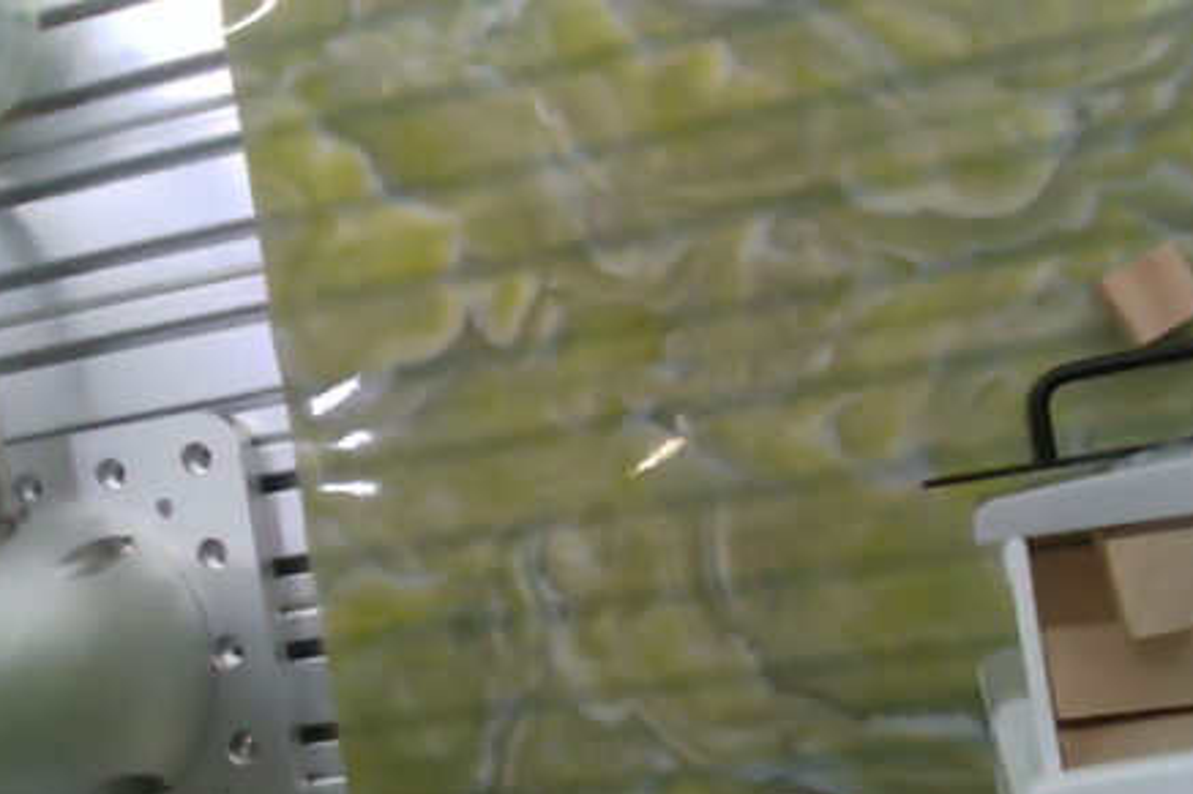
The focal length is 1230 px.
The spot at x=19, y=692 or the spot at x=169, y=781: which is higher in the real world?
The spot at x=19, y=692
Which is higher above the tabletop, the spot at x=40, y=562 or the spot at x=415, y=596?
The spot at x=40, y=562
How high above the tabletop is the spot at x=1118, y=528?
18.1 centimeters
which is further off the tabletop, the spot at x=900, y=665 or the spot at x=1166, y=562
The spot at x=1166, y=562
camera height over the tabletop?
53.3 centimeters
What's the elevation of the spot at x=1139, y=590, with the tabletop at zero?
18.4 centimeters
